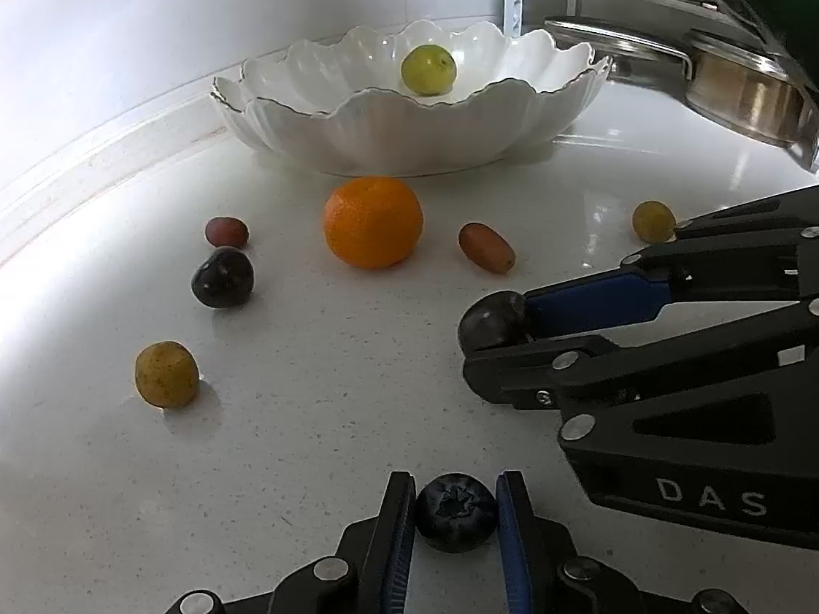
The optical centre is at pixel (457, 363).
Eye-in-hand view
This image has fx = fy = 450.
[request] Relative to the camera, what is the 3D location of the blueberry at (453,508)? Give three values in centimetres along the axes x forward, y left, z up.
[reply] (11.2, 0.0, -3.6)
